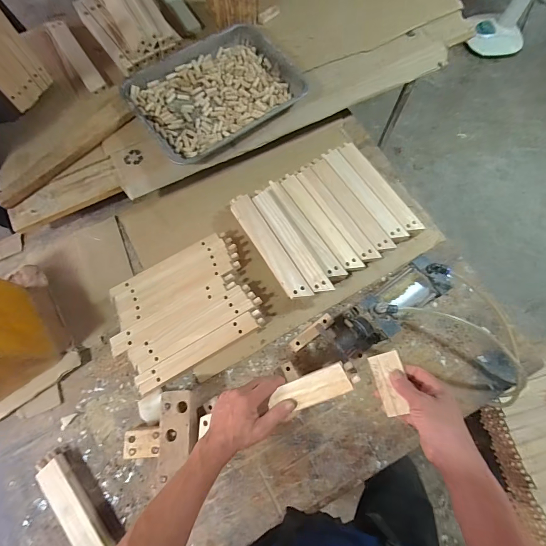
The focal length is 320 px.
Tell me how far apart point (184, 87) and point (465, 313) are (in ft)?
2.827

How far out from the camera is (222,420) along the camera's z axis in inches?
19.84

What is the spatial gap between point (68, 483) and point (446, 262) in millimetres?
916

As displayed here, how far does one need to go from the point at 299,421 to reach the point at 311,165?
0.600 metres

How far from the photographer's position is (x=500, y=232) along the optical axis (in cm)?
149.6

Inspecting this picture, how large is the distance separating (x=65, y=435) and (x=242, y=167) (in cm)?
71.8

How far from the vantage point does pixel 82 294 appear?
2.427 ft

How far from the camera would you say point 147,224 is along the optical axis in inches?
31.66

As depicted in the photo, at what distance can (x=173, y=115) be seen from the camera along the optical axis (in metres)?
0.785

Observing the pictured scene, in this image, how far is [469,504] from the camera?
14.22 inches

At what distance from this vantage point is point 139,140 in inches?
30.52

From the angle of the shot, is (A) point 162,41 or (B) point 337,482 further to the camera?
(A) point 162,41

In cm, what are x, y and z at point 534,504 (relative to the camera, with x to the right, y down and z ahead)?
(82.7, 73.0, 101.4)

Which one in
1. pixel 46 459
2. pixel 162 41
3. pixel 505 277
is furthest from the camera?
pixel 505 277

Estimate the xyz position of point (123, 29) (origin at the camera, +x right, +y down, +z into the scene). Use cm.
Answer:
(-37.4, -60.9, 80.3)

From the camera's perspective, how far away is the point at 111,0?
0.823 m

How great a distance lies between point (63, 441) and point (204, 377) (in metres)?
0.301

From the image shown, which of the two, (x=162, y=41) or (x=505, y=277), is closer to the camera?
(x=162, y=41)

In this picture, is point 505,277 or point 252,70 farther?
point 505,277

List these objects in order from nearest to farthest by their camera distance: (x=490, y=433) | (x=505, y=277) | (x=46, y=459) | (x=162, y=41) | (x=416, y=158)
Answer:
(x=46, y=459)
(x=162, y=41)
(x=490, y=433)
(x=505, y=277)
(x=416, y=158)

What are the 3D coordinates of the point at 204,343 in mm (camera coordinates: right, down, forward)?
(-143, 147, 674)

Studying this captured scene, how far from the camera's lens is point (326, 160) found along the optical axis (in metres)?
0.811

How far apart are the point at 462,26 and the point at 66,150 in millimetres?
1064
